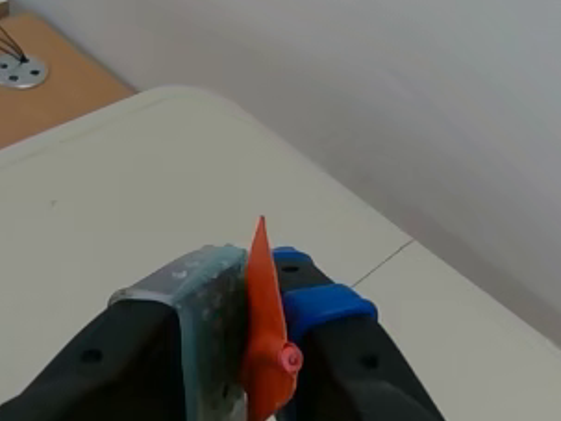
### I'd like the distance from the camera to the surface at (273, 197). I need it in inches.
The distance between the lens and the surface at (273, 197) is 23.5 inches.

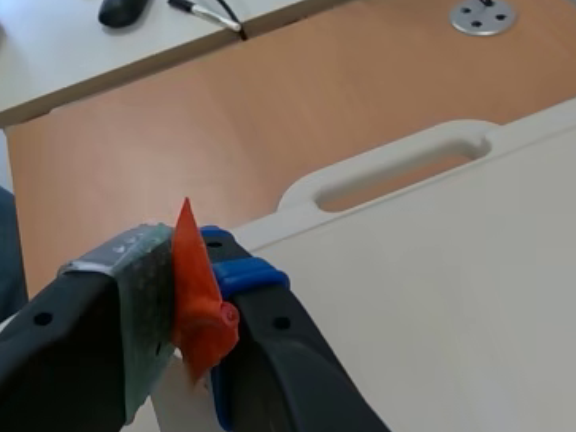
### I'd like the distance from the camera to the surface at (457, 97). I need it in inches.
The distance between the lens and the surface at (457, 97) is 27.3 inches.

